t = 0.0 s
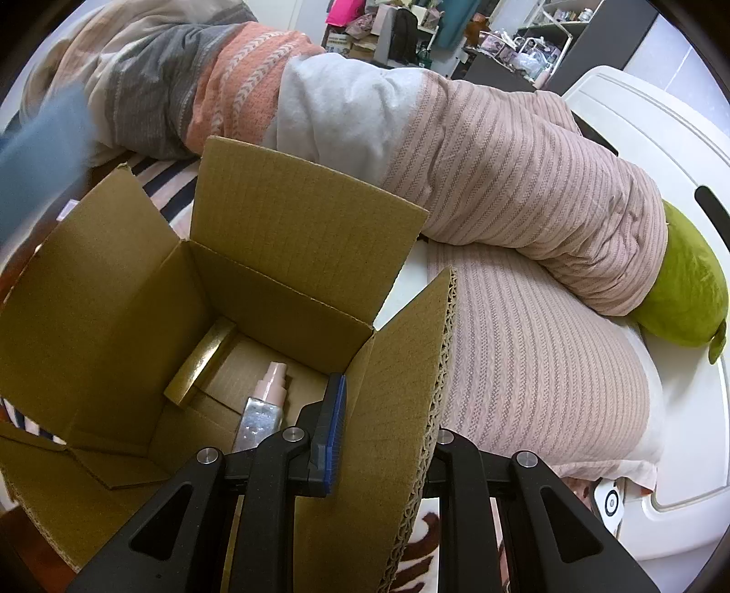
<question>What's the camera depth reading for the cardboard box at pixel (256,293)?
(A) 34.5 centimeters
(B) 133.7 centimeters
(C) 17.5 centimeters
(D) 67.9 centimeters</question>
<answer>C</answer>
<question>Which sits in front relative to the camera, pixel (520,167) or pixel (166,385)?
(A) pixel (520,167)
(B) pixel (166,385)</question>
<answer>B</answer>
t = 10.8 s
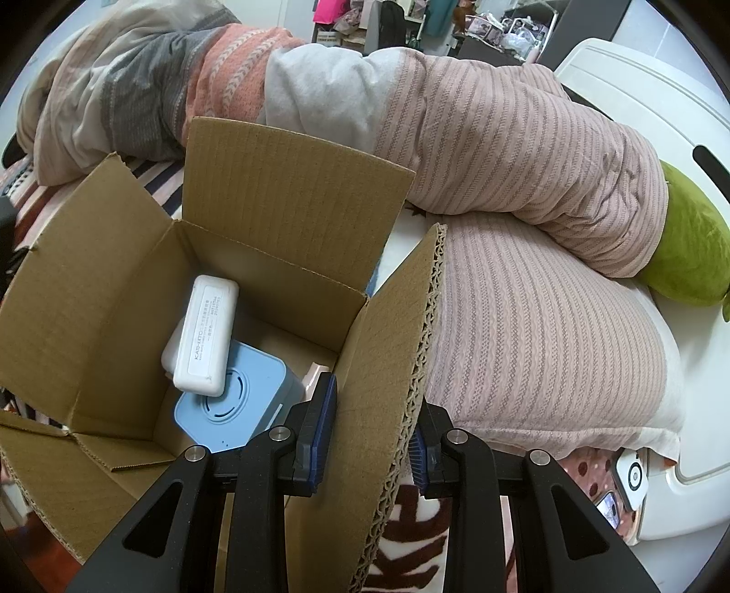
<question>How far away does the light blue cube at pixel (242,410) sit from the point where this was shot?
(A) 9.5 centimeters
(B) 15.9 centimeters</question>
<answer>B</answer>
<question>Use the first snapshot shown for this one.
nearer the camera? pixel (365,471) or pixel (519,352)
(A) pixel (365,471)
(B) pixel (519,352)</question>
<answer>A</answer>
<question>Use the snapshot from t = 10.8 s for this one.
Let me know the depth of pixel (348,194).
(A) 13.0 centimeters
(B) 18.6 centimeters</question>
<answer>A</answer>
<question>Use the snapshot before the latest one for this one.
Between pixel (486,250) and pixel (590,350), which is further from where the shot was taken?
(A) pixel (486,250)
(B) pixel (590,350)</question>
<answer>A</answer>
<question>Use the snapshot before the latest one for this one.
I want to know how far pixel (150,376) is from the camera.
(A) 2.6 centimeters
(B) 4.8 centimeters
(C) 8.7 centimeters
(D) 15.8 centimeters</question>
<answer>D</answer>
